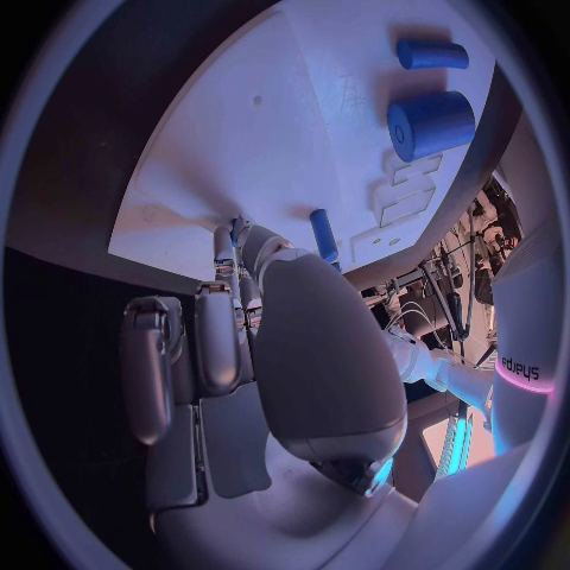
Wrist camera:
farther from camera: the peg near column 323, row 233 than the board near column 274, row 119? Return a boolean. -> True
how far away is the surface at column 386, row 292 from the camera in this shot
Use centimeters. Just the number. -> 146.2
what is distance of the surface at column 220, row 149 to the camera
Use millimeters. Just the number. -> 81
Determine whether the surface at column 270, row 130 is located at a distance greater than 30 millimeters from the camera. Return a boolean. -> True
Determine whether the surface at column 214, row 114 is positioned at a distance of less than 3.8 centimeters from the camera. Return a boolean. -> False
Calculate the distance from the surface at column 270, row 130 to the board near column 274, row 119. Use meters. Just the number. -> 0.006
